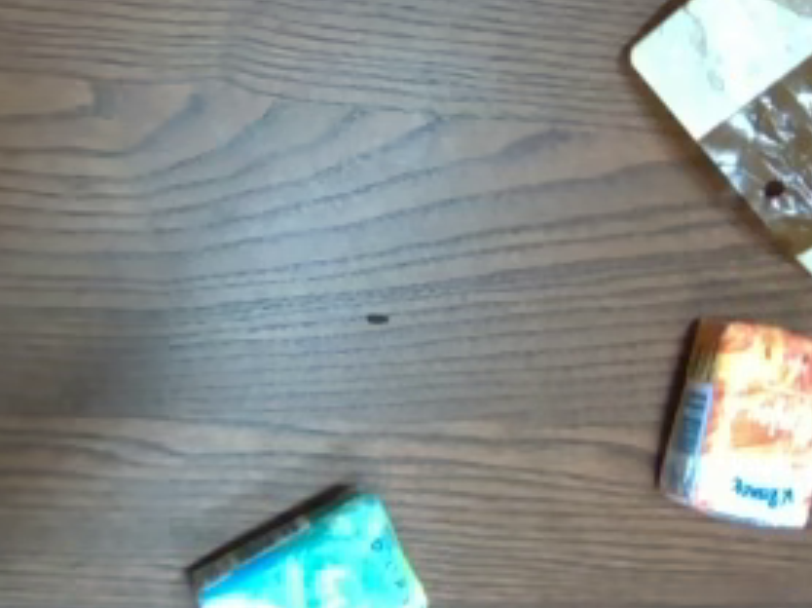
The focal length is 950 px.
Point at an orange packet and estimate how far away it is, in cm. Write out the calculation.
Location: (746, 445)
Endpoints: (728, 519), (776, 329)
Size in the image = √((776 − 728)² + (519 − 329)²) = 196 px
True size ≈ 7.7 cm
Distance = focal length × true size ÷ size in the image = 950 × 7.7 ÷ 196 = 37.3 cm
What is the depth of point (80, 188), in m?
0.347
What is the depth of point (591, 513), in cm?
39.1
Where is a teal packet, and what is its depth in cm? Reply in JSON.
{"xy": [311, 591], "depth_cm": 34.1}
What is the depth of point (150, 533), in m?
0.359
